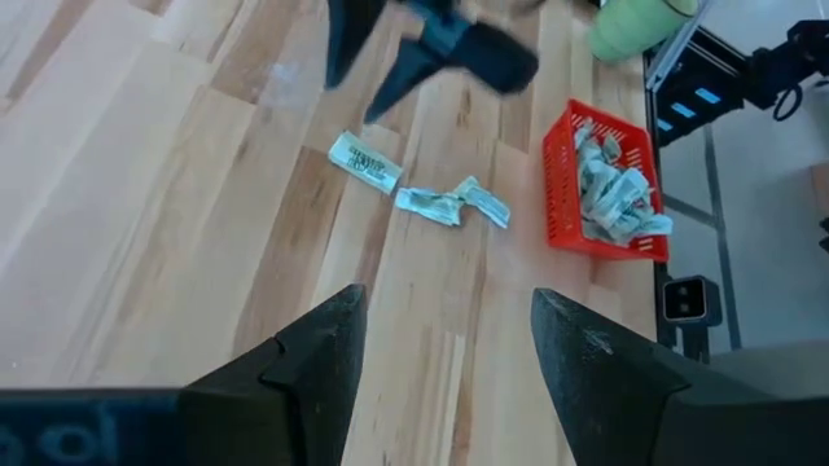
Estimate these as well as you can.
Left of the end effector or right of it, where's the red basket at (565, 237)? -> right
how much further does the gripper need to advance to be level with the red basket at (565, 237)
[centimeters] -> 27.1
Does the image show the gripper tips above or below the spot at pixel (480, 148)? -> below
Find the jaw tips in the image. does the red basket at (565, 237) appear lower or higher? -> higher
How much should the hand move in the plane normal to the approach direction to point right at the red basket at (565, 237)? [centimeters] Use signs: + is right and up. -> [12.7, -7.8]
